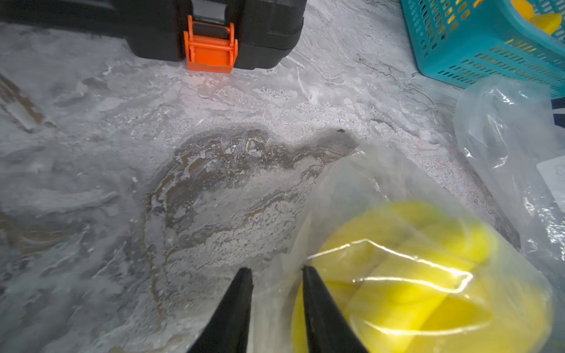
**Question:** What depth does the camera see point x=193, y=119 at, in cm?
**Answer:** Roughly 16.3 cm from the viewpoint.

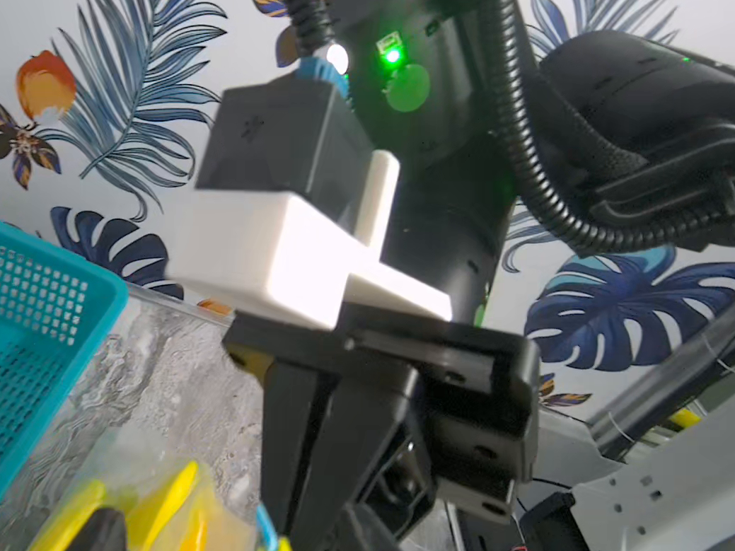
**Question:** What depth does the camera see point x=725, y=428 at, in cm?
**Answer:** Roughly 40.8 cm from the viewpoint.

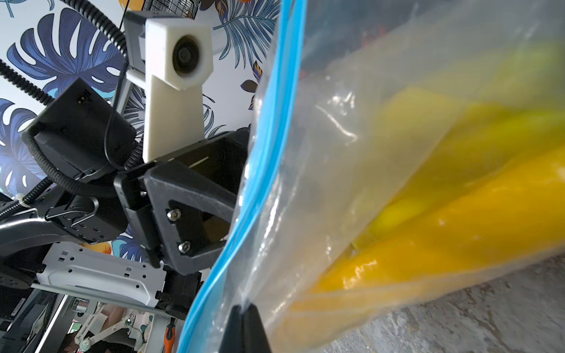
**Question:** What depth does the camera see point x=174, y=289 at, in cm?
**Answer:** Roughly 43.0 cm from the viewpoint.

